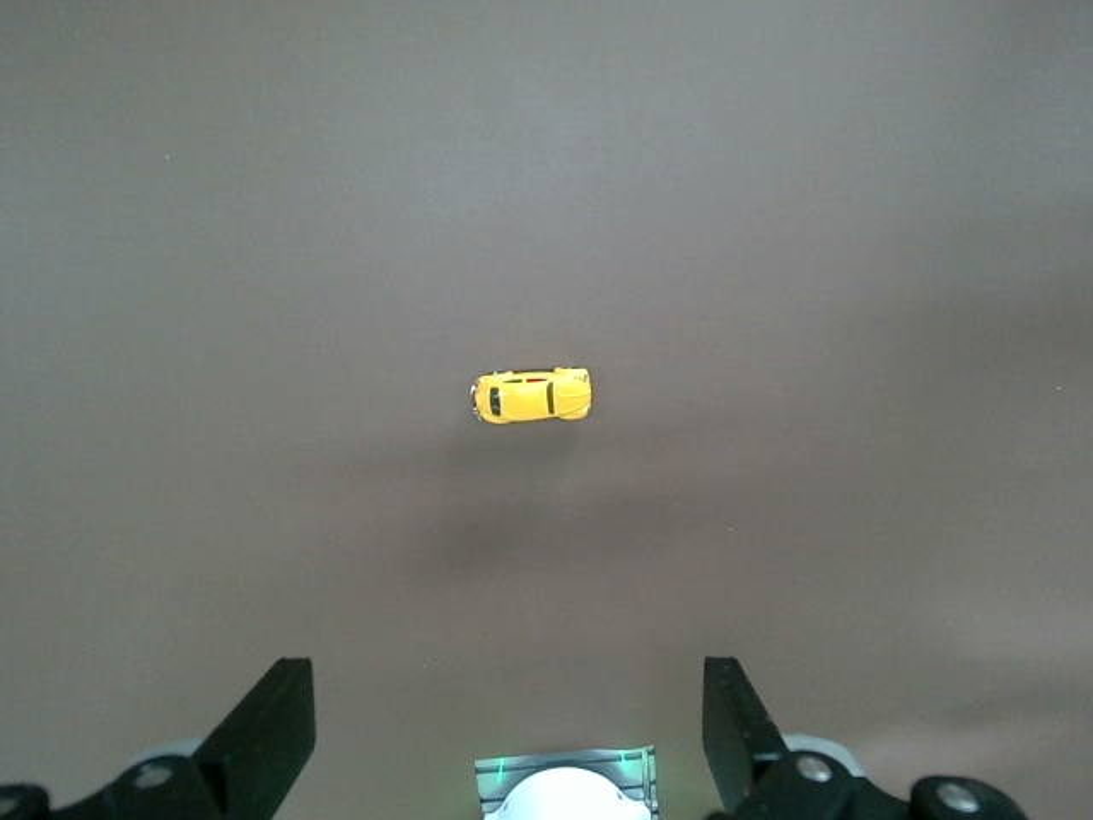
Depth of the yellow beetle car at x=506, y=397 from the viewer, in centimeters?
About 59.0 centimeters.
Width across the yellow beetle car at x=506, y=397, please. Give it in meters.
About 0.045 meters.
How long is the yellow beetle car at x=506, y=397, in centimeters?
About 10.8 centimeters.
